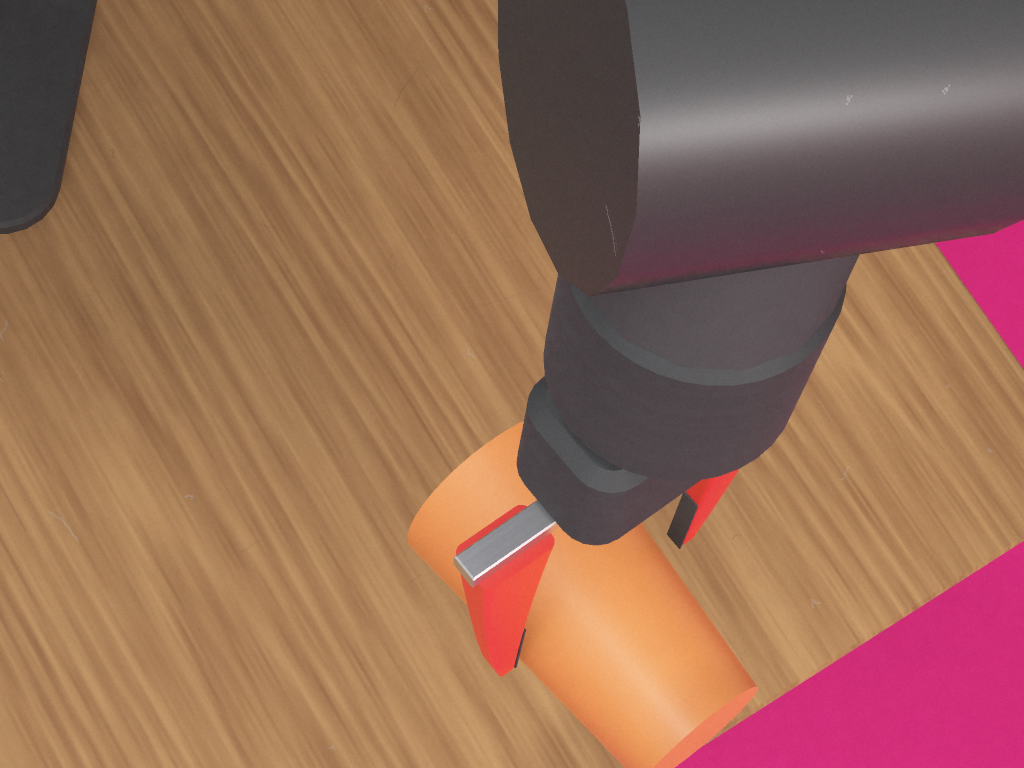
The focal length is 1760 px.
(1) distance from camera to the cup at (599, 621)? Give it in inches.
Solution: 22.1 inches
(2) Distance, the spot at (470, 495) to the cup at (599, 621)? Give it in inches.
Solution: 2.3 inches
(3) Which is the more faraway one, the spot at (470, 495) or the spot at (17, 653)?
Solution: The spot at (17, 653)
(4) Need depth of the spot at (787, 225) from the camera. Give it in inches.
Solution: 12.4 inches
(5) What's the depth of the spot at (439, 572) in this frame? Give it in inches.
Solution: 23.5 inches
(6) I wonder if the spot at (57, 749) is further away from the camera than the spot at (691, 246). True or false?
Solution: True
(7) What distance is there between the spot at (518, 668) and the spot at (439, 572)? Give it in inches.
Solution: 5.4 inches
